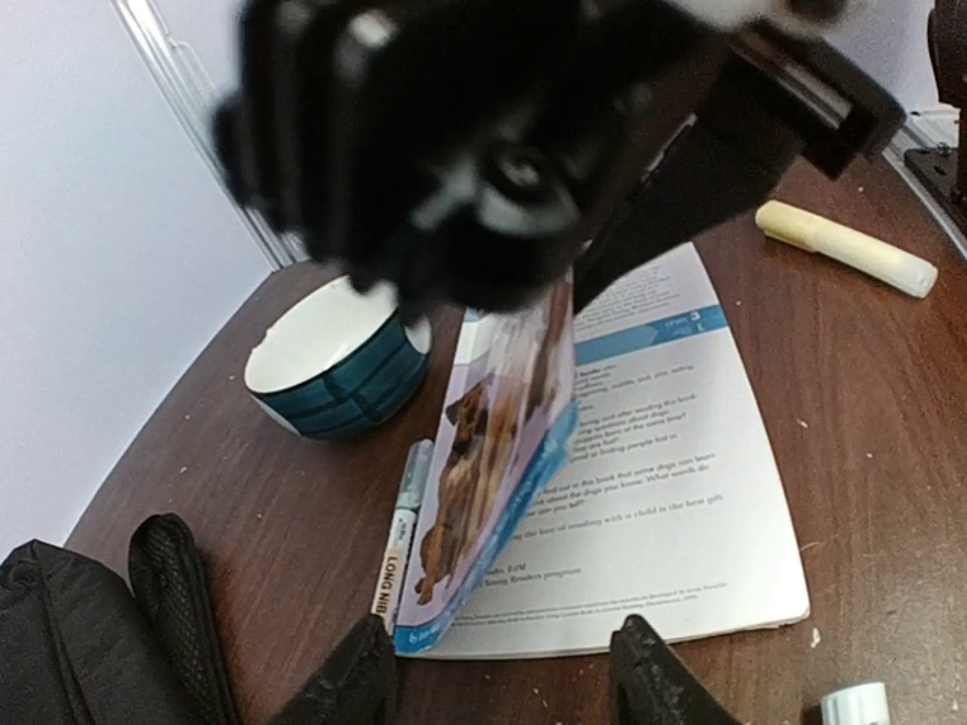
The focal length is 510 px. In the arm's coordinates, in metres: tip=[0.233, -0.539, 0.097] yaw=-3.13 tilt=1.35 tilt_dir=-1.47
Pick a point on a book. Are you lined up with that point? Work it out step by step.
Book: pixel (645, 509)
Where the gripper would land, going straight down: (592, 719)
Gap right in the picture ≈ 0.031 m
Gap up in the picture ≈ 0.071 m
Picture right, in the arm's axes = (cos(yaw), sin(yaw)) = (cos(-3.13), sin(-3.13)) = (-1.000, -0.012)
Picture up, in the arm's axes = (-sin(yaw), cos(yaw)) = (0.012, -1.000)
Move = gap right · picture right + gap up · picture up = 0.031 · (-1.000, -0.012) + 0.071 · (0.012, -1.000) = (-0.030, -0.071) m
Target = tip + move = (0.233, -0.539) + (-0.030, -0.071) = (0.203, -0.610) m
Distance to move = √((-0.030)² + (-0.071)²) = 0.077 m
Lined up (within 0.02 m)? 0.077 ≥ 0.02, so no
